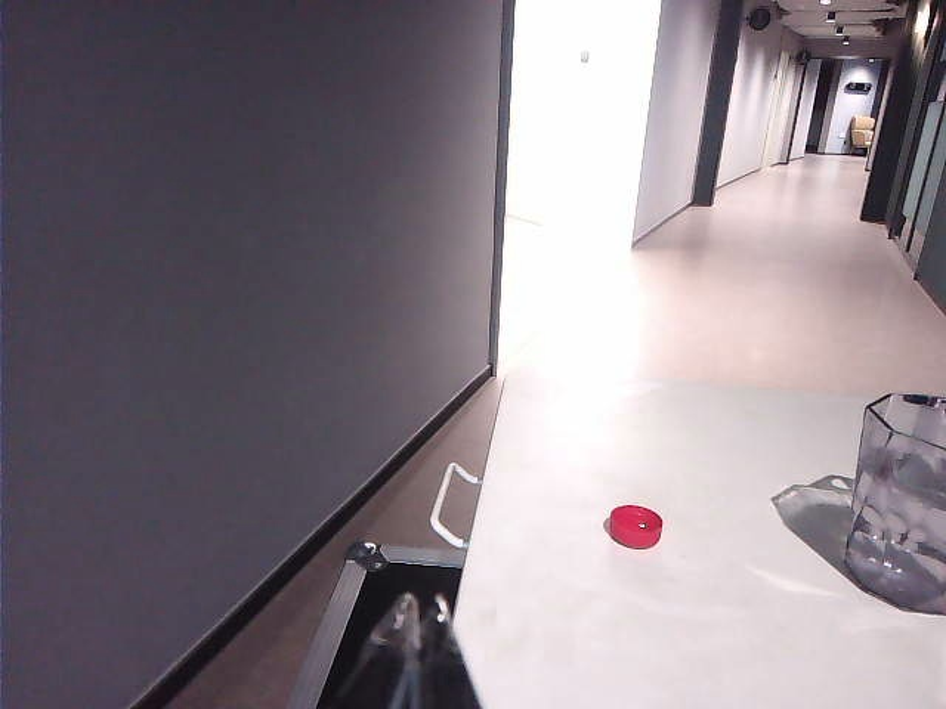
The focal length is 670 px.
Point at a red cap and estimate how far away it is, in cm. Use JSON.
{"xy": [636, 526], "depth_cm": 42.8}
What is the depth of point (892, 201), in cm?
567.6
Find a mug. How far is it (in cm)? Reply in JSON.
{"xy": [902, 504], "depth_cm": 37.0}
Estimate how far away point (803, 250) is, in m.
4.906
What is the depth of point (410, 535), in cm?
171.8
